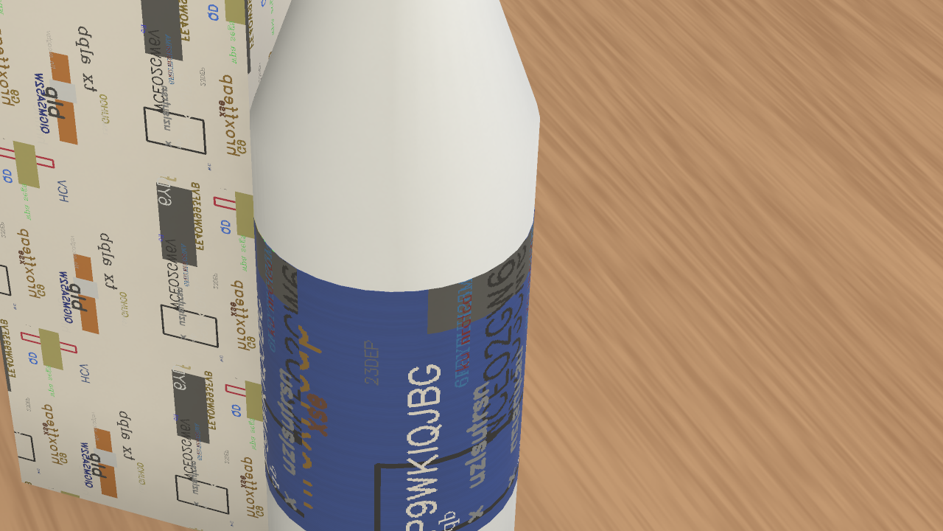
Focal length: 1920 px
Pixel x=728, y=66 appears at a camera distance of 0.681 metres.
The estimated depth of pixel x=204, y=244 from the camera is 0.433 metres.
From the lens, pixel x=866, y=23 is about 0.708 metres away.
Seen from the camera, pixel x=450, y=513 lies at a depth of 0.430 metres.
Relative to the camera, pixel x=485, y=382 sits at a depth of 0.413 metres.
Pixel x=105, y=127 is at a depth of 0.422 metres.
